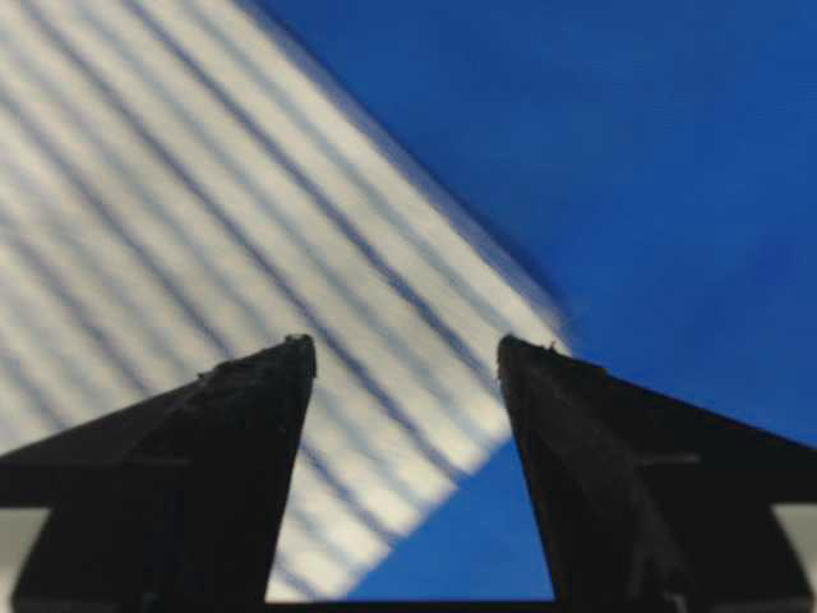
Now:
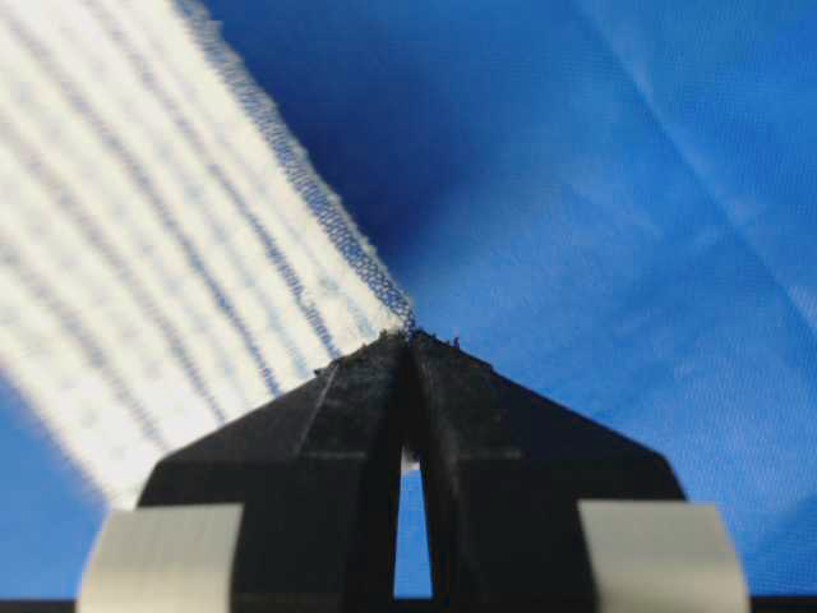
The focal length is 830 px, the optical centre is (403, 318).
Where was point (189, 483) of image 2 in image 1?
on the gripper
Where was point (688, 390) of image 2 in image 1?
hidden
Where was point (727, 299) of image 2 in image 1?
hidden
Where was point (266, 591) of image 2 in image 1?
on the gripper
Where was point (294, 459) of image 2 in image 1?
on the gripper
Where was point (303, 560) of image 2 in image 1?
on the gripper
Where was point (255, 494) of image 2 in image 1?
on the gripper
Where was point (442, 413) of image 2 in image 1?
on the gripper
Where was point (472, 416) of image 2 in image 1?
on the gripper
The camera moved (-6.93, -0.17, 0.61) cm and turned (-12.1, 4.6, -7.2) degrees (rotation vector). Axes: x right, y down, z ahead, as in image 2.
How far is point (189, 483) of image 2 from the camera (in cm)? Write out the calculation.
Match in image 1: it moves with the camera, so can't triangulate
Depth by eye ≈ 8.2 cm
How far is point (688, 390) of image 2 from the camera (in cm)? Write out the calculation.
Match in image 1: hidden, so can't triangulate
Depth by eye ≈ 25.2 cm
